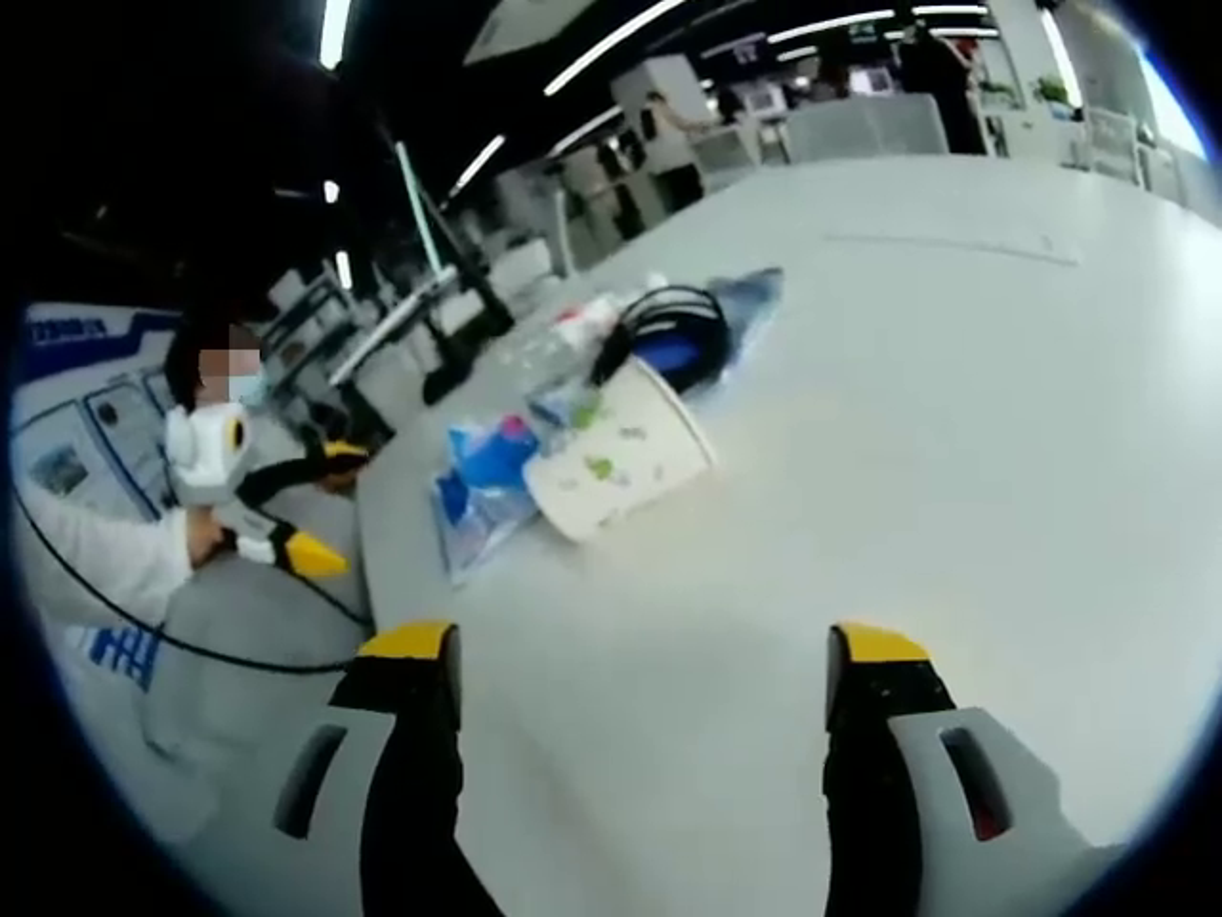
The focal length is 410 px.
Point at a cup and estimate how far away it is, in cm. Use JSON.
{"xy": [634, 447], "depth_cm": 17.9}
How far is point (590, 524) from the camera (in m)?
0.194
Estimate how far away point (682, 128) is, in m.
2.496
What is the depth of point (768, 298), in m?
0.291
